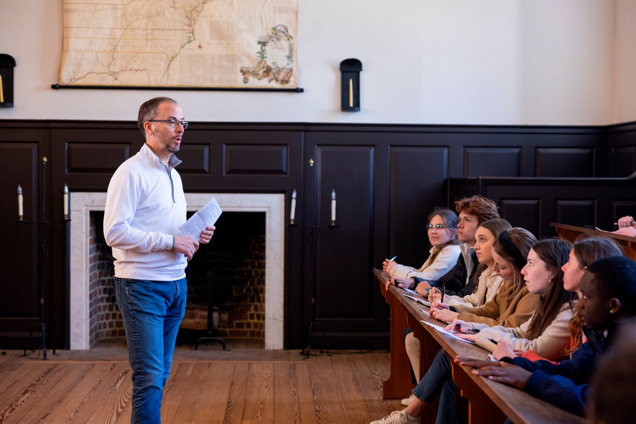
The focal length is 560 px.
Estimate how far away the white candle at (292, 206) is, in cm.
453.1
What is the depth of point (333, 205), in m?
4.496
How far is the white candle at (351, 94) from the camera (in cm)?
477.3
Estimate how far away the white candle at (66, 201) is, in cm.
448.4
